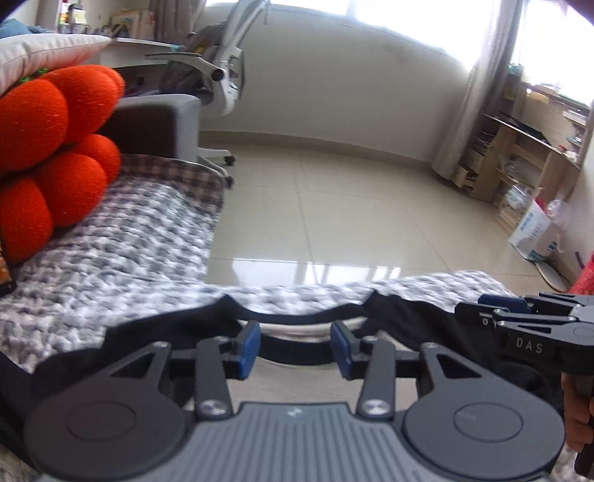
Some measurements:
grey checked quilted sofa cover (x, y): 123,237
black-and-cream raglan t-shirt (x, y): 408,322
